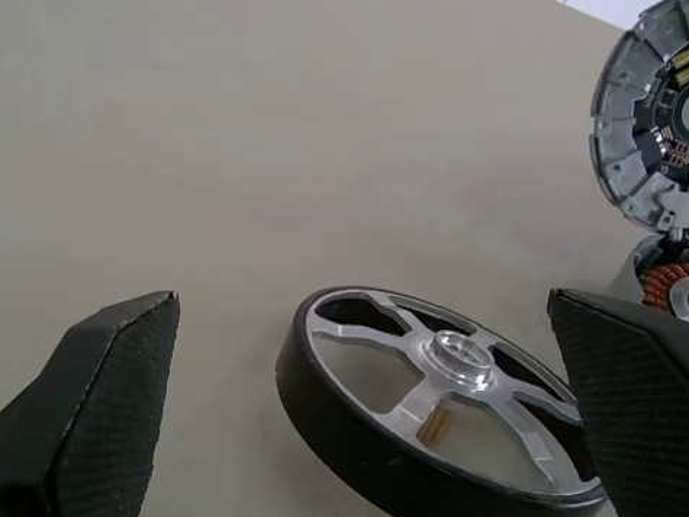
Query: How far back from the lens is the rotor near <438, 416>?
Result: 13 cm
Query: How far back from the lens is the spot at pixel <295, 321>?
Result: 14 cm
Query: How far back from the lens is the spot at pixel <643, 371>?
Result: 8 cm
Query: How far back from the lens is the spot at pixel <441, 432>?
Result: 14 cm
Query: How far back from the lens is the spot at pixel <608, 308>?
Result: 9 cm
